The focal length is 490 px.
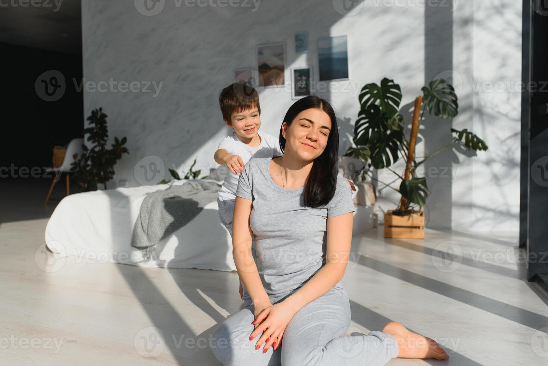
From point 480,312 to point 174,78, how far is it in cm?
461

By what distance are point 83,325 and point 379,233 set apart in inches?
114

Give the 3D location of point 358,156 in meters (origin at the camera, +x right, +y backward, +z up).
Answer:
(0.82, -4.71, 0.26)

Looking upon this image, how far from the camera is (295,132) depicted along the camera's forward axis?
174 cm

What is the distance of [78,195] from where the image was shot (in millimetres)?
3770

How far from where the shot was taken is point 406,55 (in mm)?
4770

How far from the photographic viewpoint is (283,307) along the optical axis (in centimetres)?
163

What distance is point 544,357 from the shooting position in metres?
1.91

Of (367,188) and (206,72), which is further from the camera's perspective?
(206,72)

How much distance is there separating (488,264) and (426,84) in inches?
80.0

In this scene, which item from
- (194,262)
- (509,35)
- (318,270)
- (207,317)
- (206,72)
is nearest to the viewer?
(318,270)

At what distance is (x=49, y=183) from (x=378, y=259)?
7899 millimetres

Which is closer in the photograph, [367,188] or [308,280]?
[308,280]

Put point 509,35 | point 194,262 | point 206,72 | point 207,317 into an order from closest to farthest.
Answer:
1. point 207,317
2. point 194,262
3. point 509,35
4. point 206,72

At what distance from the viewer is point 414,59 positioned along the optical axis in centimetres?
474

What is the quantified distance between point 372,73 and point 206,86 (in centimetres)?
197

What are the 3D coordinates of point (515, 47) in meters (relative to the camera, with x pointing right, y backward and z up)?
(2.17, -4.39, 1.22)

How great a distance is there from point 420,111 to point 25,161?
356 inches

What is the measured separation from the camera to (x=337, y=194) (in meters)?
1.79

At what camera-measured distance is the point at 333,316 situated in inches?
66.6

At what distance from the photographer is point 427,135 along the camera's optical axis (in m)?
4.72

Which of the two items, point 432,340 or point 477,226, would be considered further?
point 477,226

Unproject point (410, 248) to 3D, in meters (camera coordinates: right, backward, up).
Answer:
(1.08, -3.88, -0.52)
